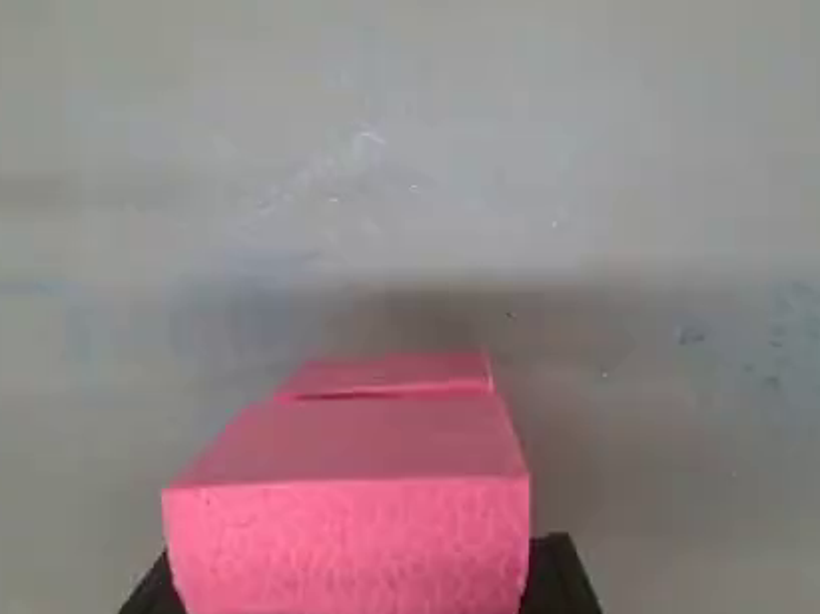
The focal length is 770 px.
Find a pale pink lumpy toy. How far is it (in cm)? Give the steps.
Position in the image: (348, 527)
Edges: (174, 573), (525, 573)
Size in the image = 525 - 174 = 351 px
Real size ~ 5.3 cm
Depth = focal length * real size / size in the image = 770 * 5.3 / 351 = 11.6 cm
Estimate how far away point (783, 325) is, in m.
0.266
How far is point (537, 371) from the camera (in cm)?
26.9
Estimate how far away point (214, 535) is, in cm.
11.4
